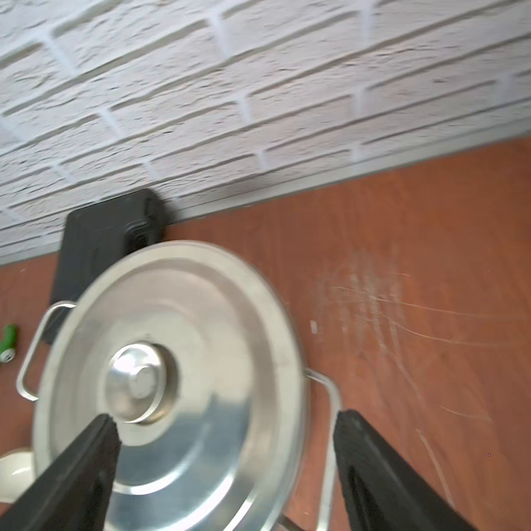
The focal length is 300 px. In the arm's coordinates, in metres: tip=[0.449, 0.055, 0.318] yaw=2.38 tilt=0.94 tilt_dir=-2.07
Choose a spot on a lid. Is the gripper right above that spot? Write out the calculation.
Lid: pixel (176, 349)
Spot straight below the gripper: (295, 421)
Gap right in the picture ≈ -0.096 m
Gap up in the picture ≈ 0.050 m
Picture right, in the arm's axes = (cos(yaw), sin(yaw)) = (cos(2.38), sin(2.38)) = (-0.724, 0.690)
Picture up, in the arm's axes = (-sin(yaw), cos(yaw)) = (-0.690, -0.724)
Move = gap right × picture right + gap up × picture up = -0.096 × (-0.724, 0.690) + 0.050 × (-0.690, -0.724) = (0.035, -0.102) m
Target = tip + move = (0.449, 0.055) + (0.035, -0.102) = (0.484, -0.047) m
Distance to move = √(0.035² + (-0.102)²) = 0.108 m
Lined up (within 0.02 m)? 0.108 ≥ 0.02, so no
